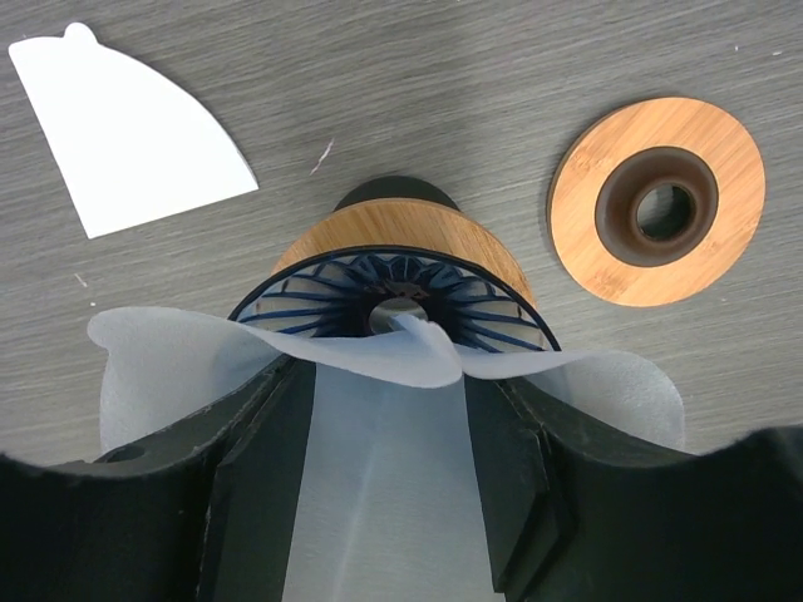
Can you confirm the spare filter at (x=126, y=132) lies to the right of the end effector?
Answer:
No
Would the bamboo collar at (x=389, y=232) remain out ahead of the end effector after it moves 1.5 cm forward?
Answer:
Yes
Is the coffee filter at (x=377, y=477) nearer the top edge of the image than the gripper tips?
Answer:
No
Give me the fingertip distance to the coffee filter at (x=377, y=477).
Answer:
3.7 cm
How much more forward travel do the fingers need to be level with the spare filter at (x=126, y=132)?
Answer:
18.6 cm
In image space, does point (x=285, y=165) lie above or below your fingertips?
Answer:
Above
